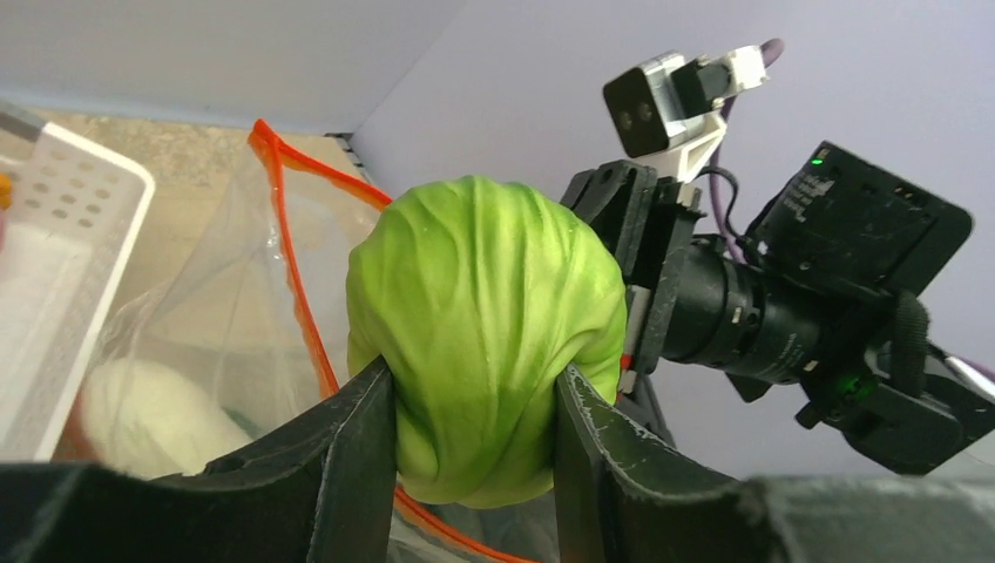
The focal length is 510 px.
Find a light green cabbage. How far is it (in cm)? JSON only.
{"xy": [485, 287], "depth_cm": 12.3}
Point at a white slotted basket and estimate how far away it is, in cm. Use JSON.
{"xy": [85, 188], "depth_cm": 34.5}
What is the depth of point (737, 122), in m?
0.607
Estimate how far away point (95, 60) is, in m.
0.432
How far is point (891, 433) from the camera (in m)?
0.235
